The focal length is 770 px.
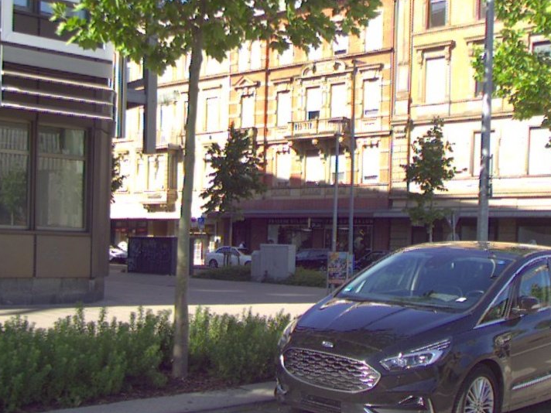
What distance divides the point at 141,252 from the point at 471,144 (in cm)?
1797

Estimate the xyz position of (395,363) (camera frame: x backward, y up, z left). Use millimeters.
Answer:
(-6051, -1188, -933)

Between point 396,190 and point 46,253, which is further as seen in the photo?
point 396,190

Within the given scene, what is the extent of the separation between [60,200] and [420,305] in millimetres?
10325

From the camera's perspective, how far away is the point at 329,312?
266 inches

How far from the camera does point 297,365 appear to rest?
654 cm

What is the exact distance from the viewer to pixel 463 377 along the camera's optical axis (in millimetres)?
6202

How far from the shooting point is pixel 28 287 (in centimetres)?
1471

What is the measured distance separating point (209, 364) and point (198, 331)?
45 centimetres

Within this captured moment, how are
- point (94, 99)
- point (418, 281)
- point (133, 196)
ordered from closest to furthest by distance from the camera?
point (418, 281)
point (94, 99)
point (133, 196)

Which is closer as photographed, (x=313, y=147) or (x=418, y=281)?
(x=418, y=281)

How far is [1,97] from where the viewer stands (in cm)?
1343

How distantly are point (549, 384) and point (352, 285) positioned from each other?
204 cm

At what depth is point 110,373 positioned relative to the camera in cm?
693

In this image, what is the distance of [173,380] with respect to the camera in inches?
309

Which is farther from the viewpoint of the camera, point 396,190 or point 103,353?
point 396,190

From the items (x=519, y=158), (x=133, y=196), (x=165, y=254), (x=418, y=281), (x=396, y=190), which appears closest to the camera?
(x=418, y=281)

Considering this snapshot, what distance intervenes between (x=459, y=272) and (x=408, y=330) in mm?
3390

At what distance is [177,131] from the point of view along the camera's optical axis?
53.1 metres

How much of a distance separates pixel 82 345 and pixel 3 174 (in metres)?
14.1

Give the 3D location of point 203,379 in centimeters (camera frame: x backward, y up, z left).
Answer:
(-796, -176, 77)

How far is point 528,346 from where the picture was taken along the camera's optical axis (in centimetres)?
678

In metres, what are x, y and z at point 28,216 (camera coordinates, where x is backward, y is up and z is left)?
(-14.83, -0.18, 4.88)
